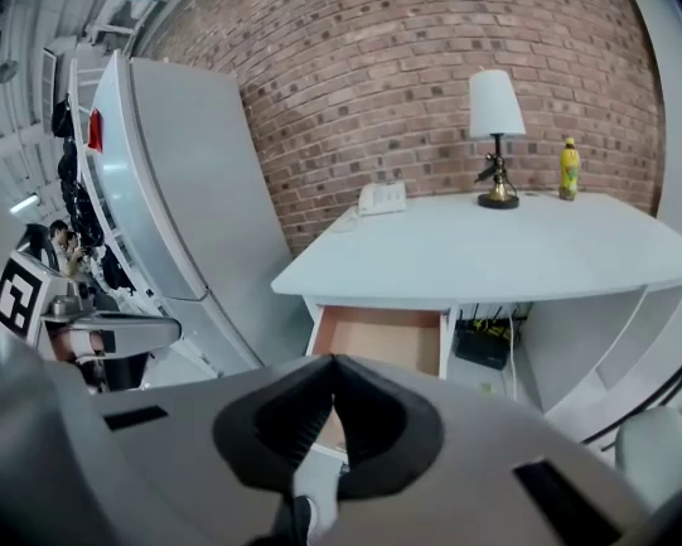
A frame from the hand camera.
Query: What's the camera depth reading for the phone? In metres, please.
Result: 0.642
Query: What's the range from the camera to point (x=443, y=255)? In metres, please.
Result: 0.334
